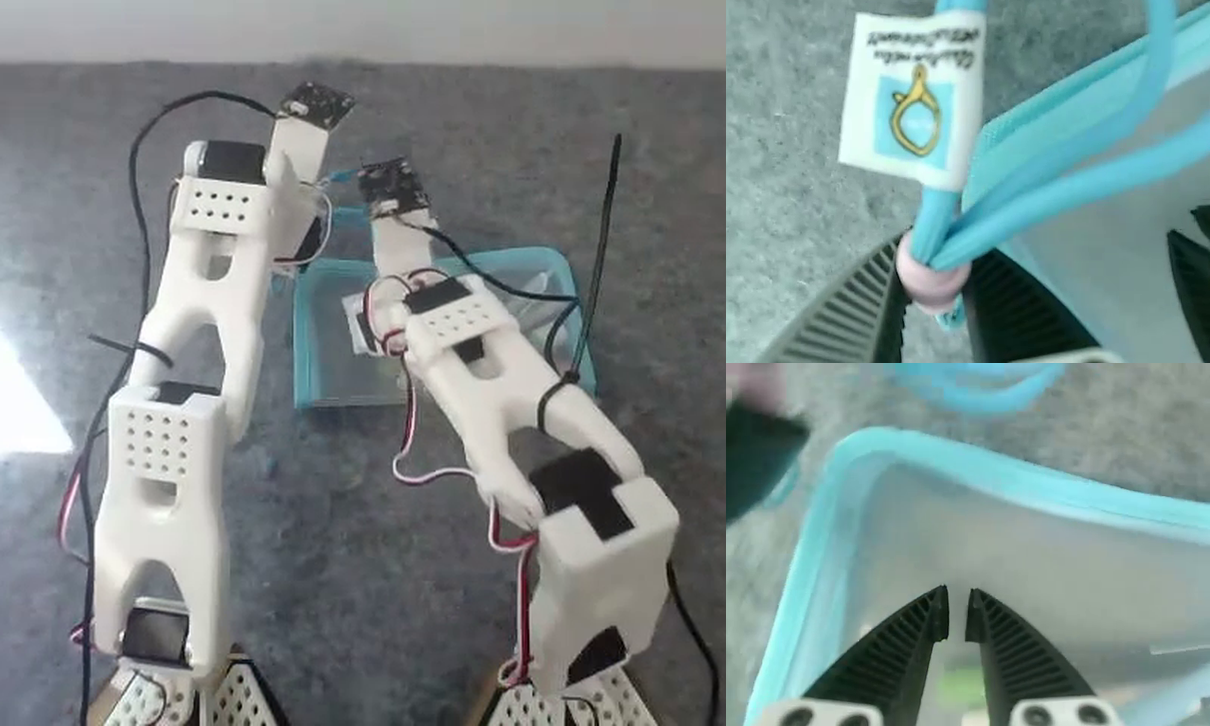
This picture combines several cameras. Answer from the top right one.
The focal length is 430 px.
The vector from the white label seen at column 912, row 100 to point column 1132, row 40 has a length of 0.083m.
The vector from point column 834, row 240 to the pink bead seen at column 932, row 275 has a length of 0.072m.
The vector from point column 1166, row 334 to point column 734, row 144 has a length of 0.174m.
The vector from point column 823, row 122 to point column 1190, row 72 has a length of 0.120m.
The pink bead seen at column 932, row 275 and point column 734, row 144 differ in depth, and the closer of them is the pink bead seen at column 932, row 275.
